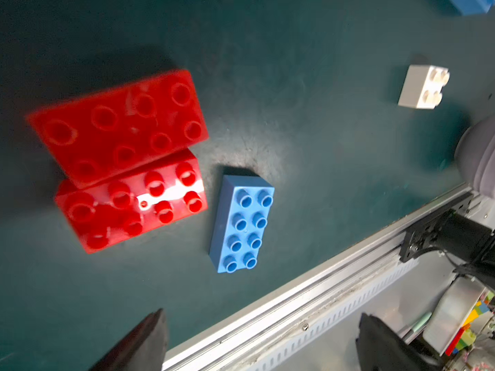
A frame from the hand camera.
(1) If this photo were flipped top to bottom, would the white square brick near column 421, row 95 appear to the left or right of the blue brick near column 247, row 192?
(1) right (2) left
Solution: (1) right
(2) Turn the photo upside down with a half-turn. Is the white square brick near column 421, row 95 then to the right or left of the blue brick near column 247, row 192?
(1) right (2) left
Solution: (2) left
